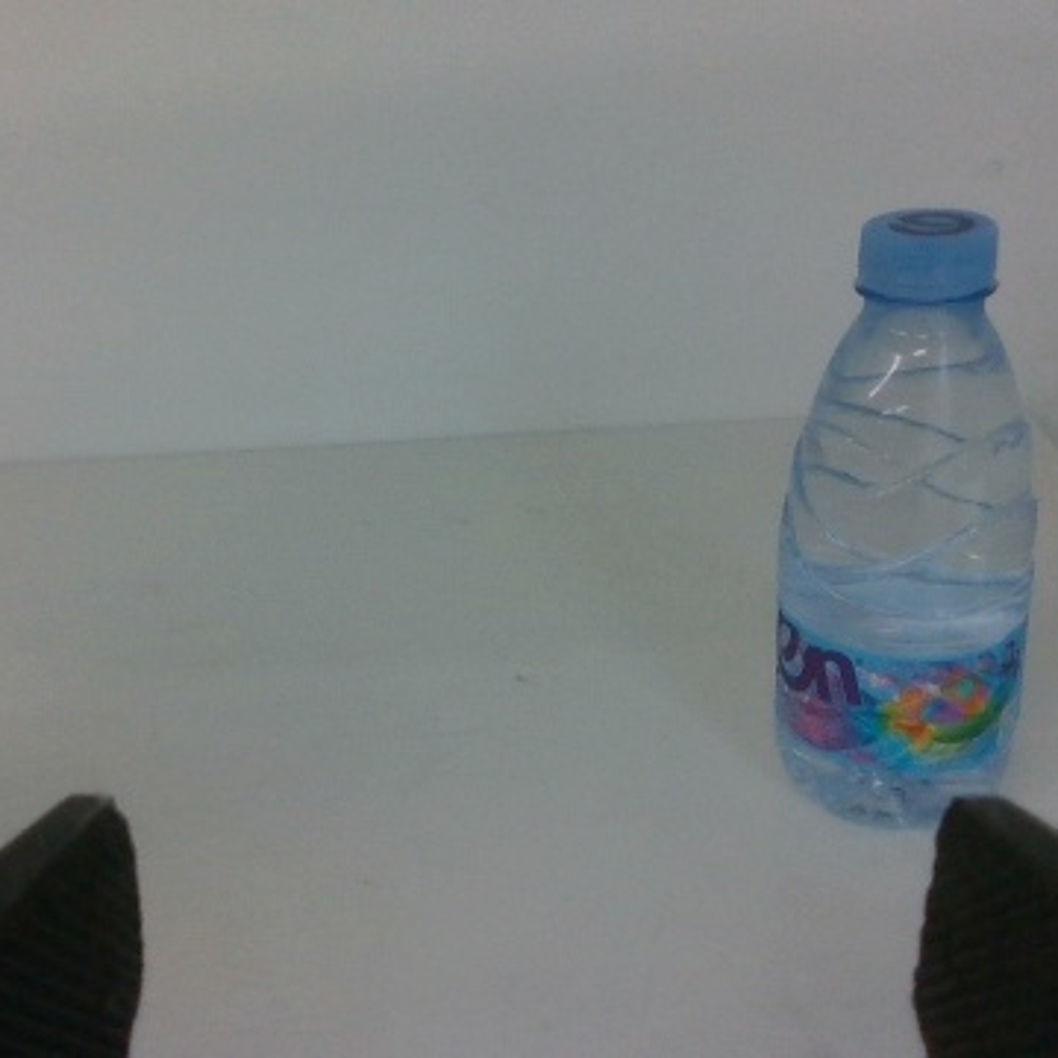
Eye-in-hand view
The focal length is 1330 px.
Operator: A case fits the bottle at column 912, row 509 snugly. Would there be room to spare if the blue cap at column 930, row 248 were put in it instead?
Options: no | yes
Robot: yes
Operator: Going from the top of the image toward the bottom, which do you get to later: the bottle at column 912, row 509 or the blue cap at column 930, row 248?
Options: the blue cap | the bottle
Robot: the bottle
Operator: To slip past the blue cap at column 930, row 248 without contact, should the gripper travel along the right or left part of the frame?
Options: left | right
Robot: left
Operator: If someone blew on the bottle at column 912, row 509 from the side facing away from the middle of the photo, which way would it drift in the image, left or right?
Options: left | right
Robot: left
